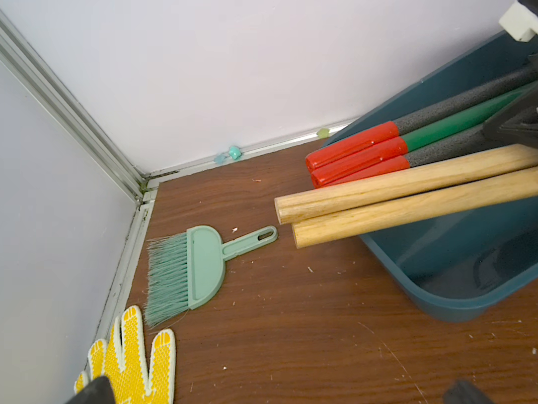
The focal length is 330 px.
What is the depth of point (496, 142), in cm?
35.8
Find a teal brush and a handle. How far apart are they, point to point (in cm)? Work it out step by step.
Teal brush: at (186, 257), depth: about 46.4 cm
Handle: at (262, 237), depth: about 45.2 cm
Offset across the image: about 10.9 cm
Depth offset = 46.4 - 45.2 = 1.2 cm
Total distance = sqrt(offset across the image^2 + depth offset^2) = sqrt(10.9^2 + 1.2^2) = 11.0 cm
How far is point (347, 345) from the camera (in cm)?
33.7
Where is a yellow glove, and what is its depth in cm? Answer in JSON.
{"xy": [143, 390], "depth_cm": 37.3}
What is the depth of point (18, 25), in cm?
43.7
